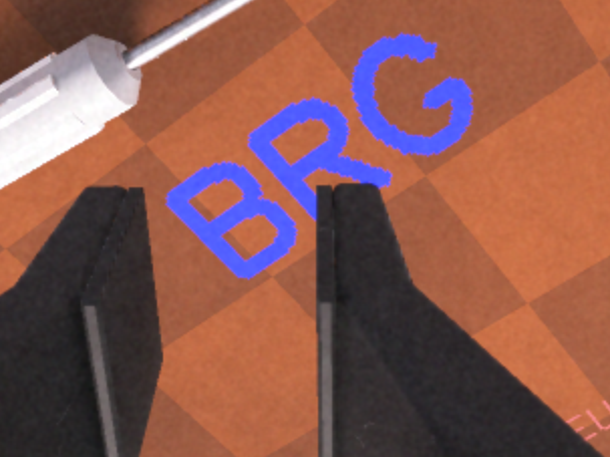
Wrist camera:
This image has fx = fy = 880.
How far is the screwdriver located at x=99, y=77 from me, looking through this camera in inches? Format: JSON
=> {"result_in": 5.2}
Does the spot at x=538, y=286 or the spot at x=45, y=61 sit farther from the camera? Format: JSON
=> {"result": "spot at x=538, y=286"}
Distance, the spot at x=230, y=105 to the screwdriver located at x=99, y=77 in inches? Format: JSON
=> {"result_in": 1.0}
How far into the scene is the spot at x=230, y=105, counting from the camera in inches? Format: JSON
=> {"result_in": 5.8}
